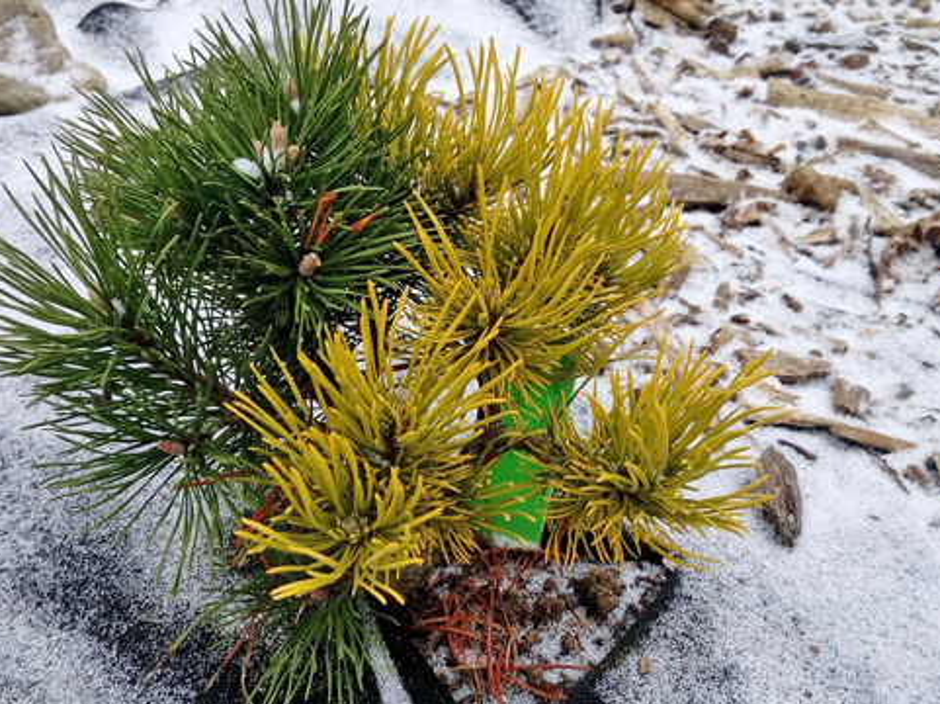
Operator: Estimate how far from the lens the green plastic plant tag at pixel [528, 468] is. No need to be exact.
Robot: 33 cm.
